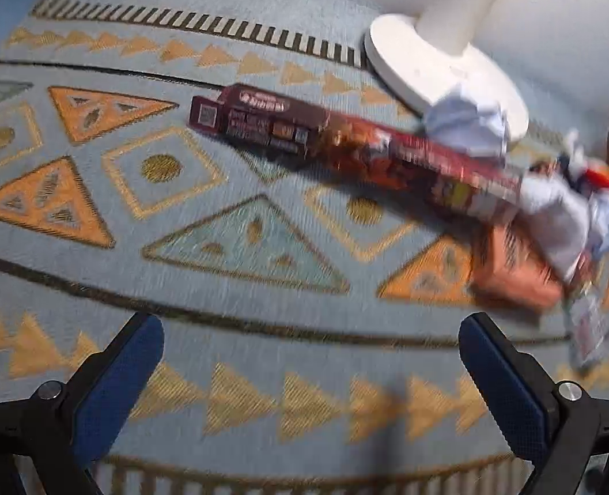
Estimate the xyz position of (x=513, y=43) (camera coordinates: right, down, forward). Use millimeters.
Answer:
(243, -228, 305)

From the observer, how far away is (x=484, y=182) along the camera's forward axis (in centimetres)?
15.5

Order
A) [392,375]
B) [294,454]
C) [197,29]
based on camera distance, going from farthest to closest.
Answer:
[197,29] → [392,375] → [294,454]

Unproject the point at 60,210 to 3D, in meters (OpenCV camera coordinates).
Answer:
(-0.108, -0.013, 0.129)

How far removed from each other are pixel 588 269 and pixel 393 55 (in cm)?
20.6

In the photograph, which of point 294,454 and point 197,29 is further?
point 197,29

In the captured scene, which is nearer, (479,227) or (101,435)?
(101,435)

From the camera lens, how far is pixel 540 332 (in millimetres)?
169

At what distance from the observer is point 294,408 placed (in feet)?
0.403

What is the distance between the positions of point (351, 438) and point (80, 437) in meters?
0.098

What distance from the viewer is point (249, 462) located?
4.30 inches

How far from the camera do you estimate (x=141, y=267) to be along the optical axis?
0.130 metres

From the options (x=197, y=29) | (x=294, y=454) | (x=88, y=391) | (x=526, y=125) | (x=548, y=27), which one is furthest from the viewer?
(x=548, y=27)

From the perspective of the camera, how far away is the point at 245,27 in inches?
8.72

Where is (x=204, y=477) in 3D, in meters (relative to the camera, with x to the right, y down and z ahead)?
(-0.035, 0.082, 0.102)

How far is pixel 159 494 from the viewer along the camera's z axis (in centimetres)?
9.5

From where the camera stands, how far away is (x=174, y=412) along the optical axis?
11.0 centimetres

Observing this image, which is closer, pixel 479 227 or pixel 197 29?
pixel 479 227

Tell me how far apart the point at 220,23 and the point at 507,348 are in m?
0.262

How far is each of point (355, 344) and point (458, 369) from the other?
54 millimetres

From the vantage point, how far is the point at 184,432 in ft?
0.355

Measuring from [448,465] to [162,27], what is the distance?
1.011ft

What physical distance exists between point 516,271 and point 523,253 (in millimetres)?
15
